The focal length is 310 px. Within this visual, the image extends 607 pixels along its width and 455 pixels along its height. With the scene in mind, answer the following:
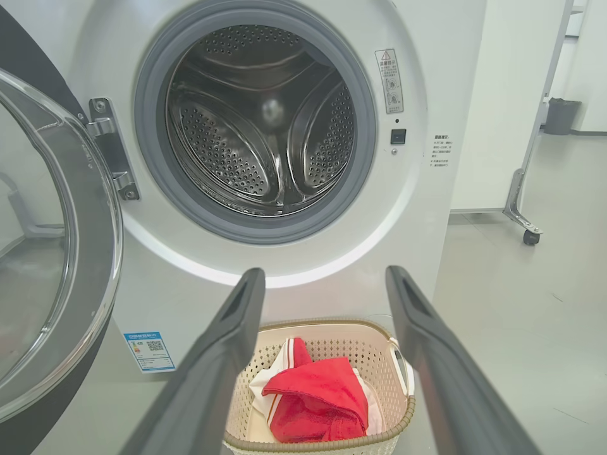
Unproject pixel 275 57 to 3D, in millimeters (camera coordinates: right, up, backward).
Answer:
(-58, 356, -661)

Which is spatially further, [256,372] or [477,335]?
[477,335]

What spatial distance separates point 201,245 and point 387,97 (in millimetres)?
358

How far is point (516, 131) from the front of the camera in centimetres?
105.6

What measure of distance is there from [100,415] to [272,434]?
0.280 meters

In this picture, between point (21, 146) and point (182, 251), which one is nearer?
point (21, 146)

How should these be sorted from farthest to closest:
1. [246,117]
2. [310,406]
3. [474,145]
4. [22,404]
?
[474,145]
[246,117]
[310,406]
[22,404]

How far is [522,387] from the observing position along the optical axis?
0.650 m

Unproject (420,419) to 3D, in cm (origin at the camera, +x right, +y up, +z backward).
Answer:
(22.0, -36.3, -54.7)

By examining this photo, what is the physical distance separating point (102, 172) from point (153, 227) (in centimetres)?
18.4

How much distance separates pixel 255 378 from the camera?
55.6 centimetres

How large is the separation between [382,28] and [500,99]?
0.856 metres

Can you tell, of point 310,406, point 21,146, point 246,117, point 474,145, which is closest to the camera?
point 21,146

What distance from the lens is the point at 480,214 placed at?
1.312 metres

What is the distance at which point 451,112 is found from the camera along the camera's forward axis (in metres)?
0.416

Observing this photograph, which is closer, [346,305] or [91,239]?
[91,239]

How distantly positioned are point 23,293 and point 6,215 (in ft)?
0.245

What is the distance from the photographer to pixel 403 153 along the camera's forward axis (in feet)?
1.480

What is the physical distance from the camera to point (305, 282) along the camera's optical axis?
0.534 m

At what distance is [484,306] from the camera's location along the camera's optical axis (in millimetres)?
886

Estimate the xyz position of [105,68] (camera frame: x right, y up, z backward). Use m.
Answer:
(-0.240, 0.194, -0.389)

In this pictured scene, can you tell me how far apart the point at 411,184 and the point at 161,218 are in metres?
0.383

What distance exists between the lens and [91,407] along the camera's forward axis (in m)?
0.498
